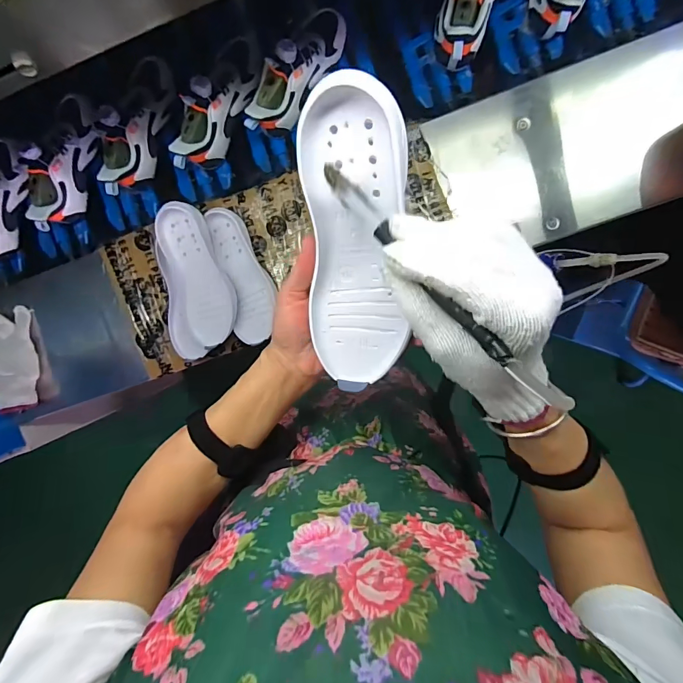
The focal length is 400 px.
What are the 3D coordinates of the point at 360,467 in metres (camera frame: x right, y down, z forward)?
(0.014, 0.096, 0.301)

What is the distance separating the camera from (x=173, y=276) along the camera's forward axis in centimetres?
62.8

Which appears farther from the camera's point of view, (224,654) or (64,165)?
(64,165)

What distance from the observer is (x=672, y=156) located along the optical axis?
2.141 ft

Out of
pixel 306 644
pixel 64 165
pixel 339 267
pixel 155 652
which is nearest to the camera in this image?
pixel 306 644

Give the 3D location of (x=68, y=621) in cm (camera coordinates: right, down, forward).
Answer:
(-16.3, 16.8, 23.7)

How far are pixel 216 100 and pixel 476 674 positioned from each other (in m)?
0.686

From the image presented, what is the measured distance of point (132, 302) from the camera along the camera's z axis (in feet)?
2.197

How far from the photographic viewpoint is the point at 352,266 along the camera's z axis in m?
0.313

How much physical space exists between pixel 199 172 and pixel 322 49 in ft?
0.882

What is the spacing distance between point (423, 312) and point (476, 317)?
3.3cm

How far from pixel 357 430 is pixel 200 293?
0.351 metres

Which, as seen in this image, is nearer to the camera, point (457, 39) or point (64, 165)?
point (457, 39)

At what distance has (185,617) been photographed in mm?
214

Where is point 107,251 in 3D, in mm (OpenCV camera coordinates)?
(-389, -150, 658)

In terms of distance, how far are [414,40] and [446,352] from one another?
2.016 ft

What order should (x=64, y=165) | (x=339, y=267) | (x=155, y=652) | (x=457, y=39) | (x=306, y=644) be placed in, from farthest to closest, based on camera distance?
(x=64, y=165), (x=457, y=39), (x=339, y=267), (x=155, y=652), (x=306, y=644)

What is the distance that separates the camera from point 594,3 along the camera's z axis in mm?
597

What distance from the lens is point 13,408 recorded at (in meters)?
0.678

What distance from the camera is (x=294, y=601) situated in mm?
199

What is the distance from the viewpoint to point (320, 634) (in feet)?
0.595

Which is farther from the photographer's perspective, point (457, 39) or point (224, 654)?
point (457, 39)

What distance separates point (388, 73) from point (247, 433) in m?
0.600
